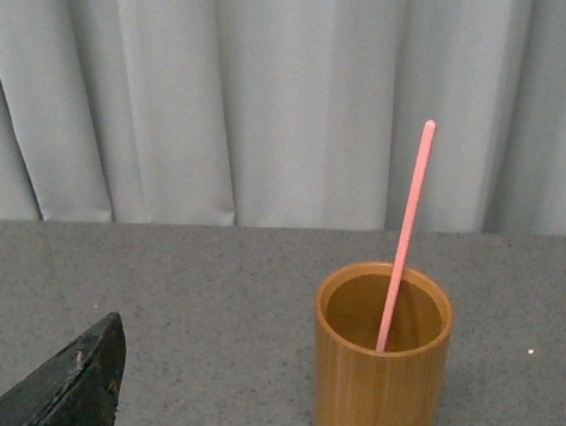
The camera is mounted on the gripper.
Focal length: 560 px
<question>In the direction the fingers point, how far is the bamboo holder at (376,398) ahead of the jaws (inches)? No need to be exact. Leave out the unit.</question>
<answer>6</answer>
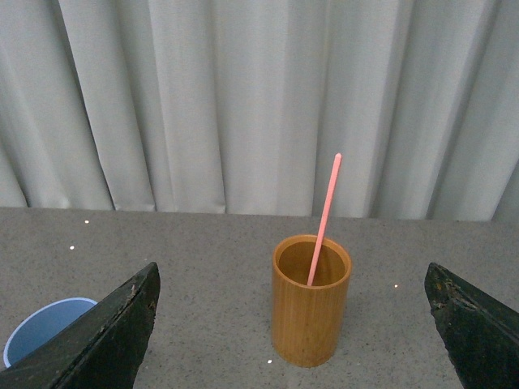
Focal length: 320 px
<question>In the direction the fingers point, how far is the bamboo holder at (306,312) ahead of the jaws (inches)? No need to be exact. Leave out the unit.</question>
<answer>6</answer>
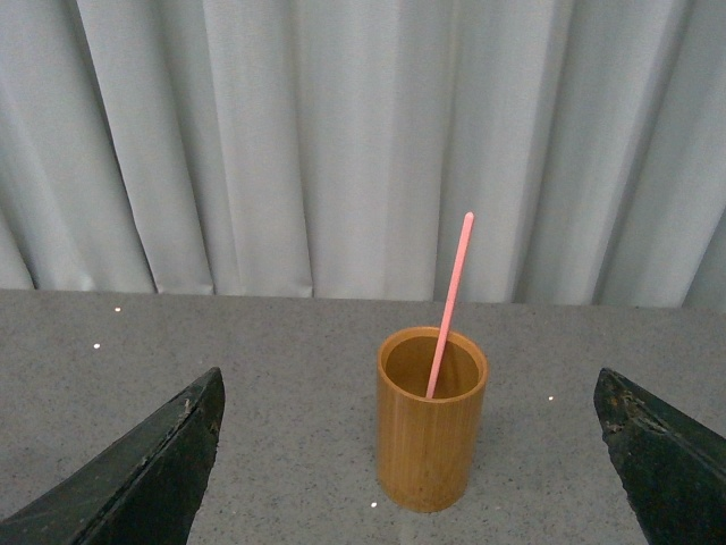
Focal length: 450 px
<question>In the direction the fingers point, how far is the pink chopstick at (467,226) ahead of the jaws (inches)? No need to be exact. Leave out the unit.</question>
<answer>10</answer>
